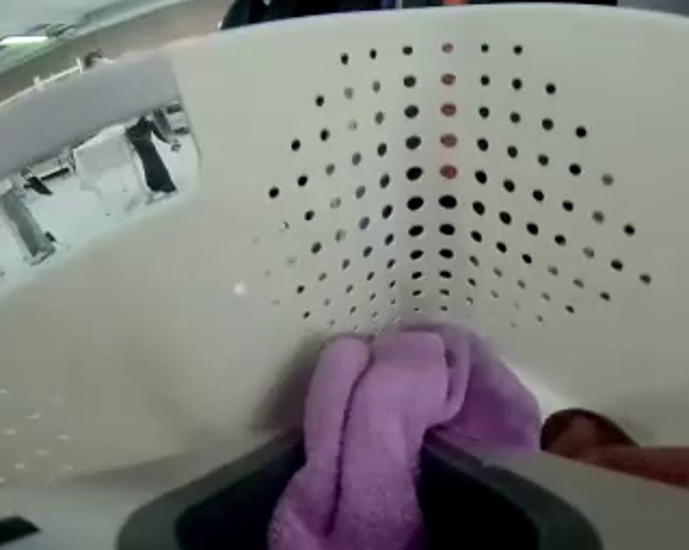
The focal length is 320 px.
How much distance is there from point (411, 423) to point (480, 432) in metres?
0.028

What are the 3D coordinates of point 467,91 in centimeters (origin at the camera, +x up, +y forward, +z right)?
(6.0, 9.3, 3.9)

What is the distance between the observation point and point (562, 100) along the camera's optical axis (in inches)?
2.85

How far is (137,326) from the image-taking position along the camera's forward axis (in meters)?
0.081

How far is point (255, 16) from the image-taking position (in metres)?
0.419

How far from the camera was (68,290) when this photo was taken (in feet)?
0.220

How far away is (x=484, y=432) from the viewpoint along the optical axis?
0.333ft

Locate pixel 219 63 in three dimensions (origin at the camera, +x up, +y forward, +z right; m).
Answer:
(0.053, 0.070, -0.032)

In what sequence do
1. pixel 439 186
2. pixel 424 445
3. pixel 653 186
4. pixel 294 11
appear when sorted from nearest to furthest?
1. pixel 653 186
2. pixel 424 445
3. pixel 439 186
4. pixel 294 11

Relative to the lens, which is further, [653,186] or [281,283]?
[281,283]

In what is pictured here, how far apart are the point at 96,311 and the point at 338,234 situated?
0.077 metres

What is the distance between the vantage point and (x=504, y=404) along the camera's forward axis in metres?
0.103

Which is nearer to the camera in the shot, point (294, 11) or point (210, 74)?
point (210, 74)

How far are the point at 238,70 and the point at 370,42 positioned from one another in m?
0.043

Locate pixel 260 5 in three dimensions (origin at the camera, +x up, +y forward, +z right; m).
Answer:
(0.423, 0.418, -0.135)

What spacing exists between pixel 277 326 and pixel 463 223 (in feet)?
0.253

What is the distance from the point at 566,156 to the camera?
7.8cm

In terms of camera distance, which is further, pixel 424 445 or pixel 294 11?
pixel 294 11

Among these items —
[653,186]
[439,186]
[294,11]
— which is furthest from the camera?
[294,11]

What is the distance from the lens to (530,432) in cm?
9.9

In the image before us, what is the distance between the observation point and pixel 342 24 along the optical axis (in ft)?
0.272

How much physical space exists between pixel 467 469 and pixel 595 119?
0.099 meters
